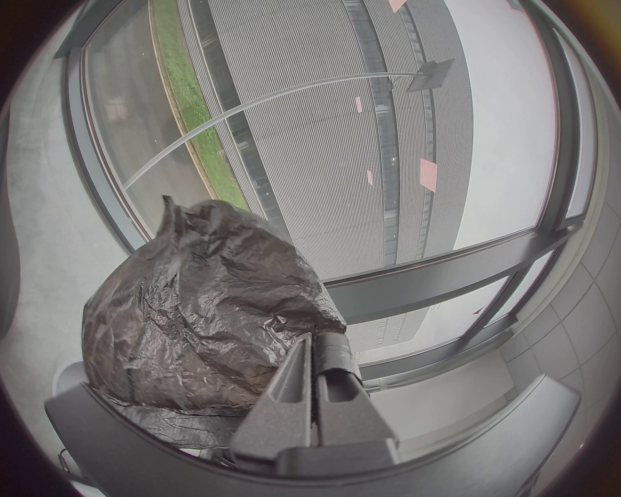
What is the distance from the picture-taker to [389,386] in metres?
1.525

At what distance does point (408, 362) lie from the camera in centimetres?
146.3

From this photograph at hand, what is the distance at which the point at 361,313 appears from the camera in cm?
53.3

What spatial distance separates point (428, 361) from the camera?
55.63 inches

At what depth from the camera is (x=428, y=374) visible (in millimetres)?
1472

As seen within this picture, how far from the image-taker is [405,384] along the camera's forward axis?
5.066 ft
